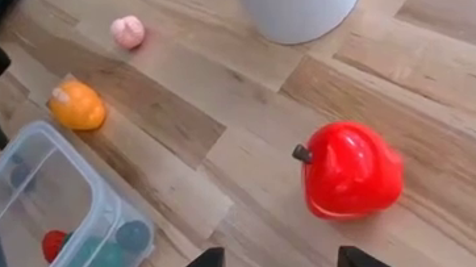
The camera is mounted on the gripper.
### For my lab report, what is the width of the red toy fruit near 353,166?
2.2 inches

